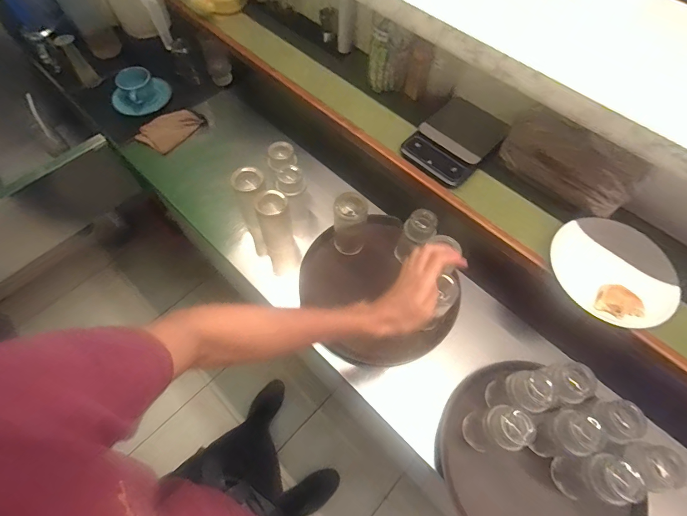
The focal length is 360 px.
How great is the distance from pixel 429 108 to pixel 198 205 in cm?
60.7

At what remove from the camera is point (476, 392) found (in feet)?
2.252

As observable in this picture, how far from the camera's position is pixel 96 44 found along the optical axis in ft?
3.646

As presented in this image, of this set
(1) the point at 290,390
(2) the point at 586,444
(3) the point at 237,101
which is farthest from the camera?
(1) the point at 290,390

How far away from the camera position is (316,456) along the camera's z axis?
216.1 centimetres

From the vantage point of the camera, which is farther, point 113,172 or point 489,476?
point 113,172

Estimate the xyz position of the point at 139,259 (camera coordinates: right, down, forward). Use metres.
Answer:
(-1.162, 0.009, 2.021)

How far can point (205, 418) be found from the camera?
5.039 ft

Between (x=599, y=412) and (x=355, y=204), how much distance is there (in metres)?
0.547

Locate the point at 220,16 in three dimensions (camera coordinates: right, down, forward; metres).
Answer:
(-0.311, -0.611, 0.899)

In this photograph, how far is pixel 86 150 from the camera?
3.258ft

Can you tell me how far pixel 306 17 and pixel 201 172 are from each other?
480 mm

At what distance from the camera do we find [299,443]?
2205 mm

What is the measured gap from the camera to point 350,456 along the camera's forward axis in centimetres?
211.6

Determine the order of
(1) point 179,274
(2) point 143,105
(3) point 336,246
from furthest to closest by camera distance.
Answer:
(1) point 179,274
(2) point 143,105
(3) point 336,246

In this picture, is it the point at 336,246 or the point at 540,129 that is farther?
the point at 336,246

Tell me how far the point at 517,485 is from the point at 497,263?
411mm

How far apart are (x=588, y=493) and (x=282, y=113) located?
1.188 m

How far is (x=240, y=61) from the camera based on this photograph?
1.047 metres

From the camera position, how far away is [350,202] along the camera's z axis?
2.371ft

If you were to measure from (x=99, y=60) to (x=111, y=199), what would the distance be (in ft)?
1.427

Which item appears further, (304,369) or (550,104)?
(304,369)

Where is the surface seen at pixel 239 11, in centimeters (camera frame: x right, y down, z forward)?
(-27.3, -64.4, 93.0)
